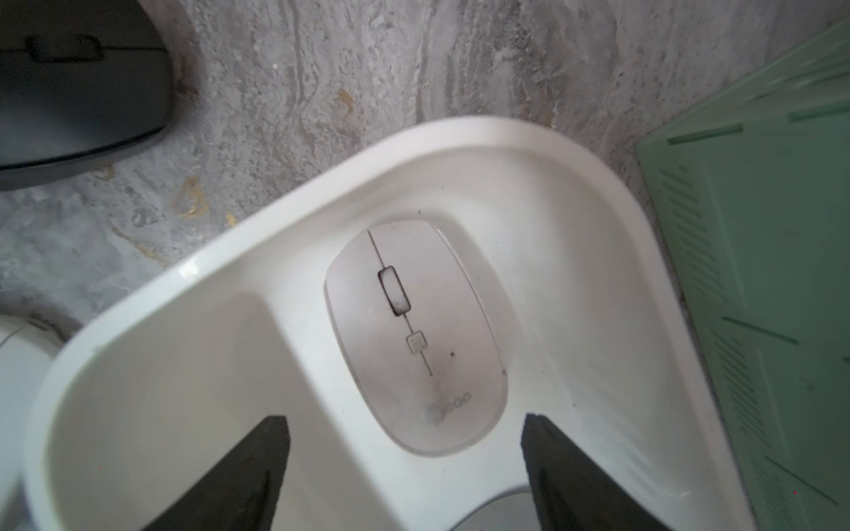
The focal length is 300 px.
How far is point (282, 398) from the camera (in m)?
0.14
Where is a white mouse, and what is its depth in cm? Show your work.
Location: (414, 334)
Edges: (368, 230), (464, 447)
Size in pixels = sqrt((464 - 368)^2 + (447 - 230)^2) = 237 px
Real size: about 11.4 cm
Depth = focal length * real size / size in pixels = 300 * 11.4 / 237 = 14.4 cm
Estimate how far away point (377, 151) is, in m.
0.06
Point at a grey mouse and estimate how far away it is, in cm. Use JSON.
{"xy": [86, 83], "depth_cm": 9.1}
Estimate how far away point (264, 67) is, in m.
0.12
